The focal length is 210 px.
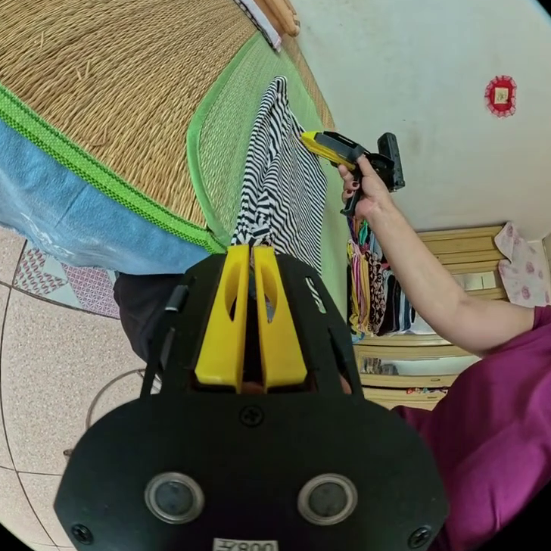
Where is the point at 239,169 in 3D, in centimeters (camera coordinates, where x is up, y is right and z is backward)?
(18.2, -6.0, -33.3)

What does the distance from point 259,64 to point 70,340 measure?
48.10 inches

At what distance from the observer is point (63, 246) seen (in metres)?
0.21

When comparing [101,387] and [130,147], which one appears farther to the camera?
[101,387]

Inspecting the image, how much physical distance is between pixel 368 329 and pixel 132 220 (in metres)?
1.44

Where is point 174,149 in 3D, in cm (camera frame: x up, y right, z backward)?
(15.4, -12.2, -21.1)

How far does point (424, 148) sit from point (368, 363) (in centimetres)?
254.7

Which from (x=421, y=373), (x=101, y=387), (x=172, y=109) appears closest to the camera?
(x=172, y=109)

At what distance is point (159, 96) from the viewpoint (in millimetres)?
178

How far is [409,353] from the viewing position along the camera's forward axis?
235.9 cm

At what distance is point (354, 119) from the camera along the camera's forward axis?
1333 mm

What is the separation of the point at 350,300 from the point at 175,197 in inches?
52.86

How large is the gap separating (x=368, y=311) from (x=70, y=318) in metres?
1.57

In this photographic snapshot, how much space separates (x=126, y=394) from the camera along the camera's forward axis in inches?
31.88

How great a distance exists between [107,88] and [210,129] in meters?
0.17

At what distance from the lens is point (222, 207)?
283mm

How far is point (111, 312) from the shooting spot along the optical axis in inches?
30.67

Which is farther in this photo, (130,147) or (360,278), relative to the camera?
(360,278)

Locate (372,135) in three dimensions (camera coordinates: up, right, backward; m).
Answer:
(1.133, 0.851, -1.440)

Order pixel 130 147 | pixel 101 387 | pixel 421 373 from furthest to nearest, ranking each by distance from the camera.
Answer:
1. pixel 421 373
2. pixel 101 387
3. pixel 130 147

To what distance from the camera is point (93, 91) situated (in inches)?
4.06

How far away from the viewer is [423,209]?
7.291ft

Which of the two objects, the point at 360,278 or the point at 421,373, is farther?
the point at 421,373
